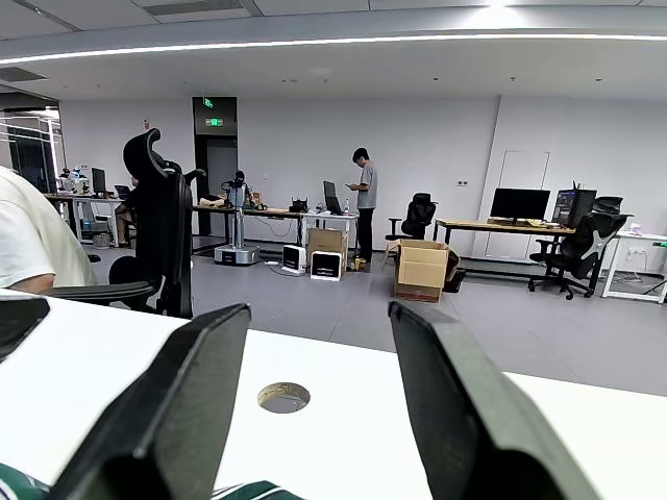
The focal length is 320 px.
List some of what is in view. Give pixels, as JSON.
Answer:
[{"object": "little cloth", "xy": [246, 490]}, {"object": "black office chair", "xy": [163, 228]}]

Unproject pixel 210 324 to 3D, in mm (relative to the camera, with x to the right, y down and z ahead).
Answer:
(-29, 12, 76)

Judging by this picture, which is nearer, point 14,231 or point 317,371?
point 317,371

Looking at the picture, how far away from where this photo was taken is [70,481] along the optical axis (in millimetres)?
45

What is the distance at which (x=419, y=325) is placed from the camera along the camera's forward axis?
0.075 meters

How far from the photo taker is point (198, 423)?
65 mm

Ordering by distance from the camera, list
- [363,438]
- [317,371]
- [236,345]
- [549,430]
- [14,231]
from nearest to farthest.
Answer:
[549,430], [236,345], [363,438], [317,371], [14,231]

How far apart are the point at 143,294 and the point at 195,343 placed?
3.101ft

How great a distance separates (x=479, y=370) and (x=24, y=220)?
1180mm

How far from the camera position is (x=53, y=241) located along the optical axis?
929 millimetres

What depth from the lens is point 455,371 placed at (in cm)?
6.1

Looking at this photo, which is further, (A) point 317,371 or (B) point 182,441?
(A) point 317,371

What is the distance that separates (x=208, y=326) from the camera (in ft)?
0.244

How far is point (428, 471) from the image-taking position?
71 mm

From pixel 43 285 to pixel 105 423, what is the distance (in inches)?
43.43

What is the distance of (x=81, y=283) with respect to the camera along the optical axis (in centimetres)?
99.5

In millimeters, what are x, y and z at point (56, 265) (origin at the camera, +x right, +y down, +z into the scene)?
(-807, -23, 929)

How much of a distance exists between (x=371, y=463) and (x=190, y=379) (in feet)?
0.793
